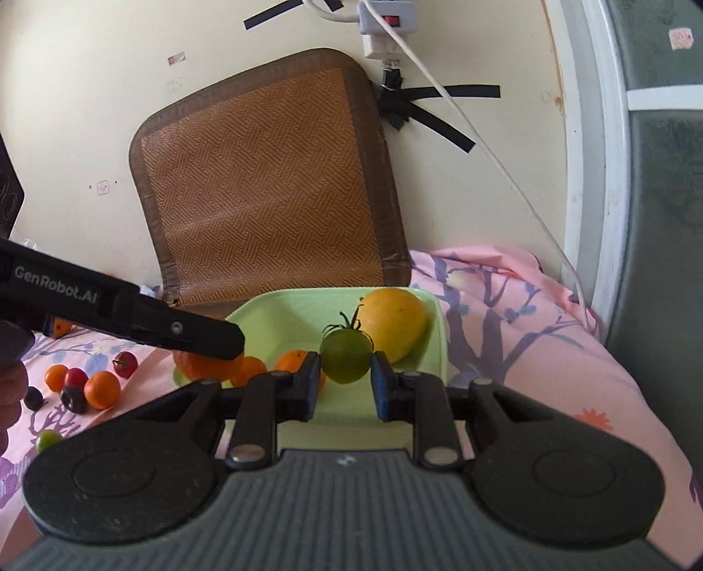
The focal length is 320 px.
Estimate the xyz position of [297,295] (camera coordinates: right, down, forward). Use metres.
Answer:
(-0.044, 0.014, 0.320)

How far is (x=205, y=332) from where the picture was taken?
14.0 cm

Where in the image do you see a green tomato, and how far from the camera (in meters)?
(344, 355), 0.138 meters

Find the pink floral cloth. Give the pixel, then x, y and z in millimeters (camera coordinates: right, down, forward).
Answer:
[527, 351], at (157, 60, 244)

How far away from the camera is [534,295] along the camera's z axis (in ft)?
1.13

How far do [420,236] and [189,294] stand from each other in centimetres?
35.9

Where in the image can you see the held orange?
(200, 366)

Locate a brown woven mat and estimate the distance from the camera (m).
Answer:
[263, 189], 0.418 m

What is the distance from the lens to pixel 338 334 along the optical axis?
0.14m

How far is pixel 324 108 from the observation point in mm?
369

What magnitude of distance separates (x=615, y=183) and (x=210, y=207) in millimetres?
536

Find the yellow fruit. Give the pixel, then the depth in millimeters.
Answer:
[395,324], 237 millimeters

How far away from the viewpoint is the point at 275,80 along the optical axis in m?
0.36

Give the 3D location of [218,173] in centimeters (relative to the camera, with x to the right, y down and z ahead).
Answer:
(-17.4, -15.2, 42.1)

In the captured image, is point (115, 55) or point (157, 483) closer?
point (157, 483)

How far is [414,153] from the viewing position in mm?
398

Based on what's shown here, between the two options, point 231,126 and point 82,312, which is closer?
point 82,312

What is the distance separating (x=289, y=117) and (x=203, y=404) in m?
0.39

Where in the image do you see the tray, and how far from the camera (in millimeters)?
(272, 310), 318 millimeters

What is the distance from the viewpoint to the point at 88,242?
506 millimetres

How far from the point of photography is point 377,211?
40.5 centimetres

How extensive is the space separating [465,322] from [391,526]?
29.3cm
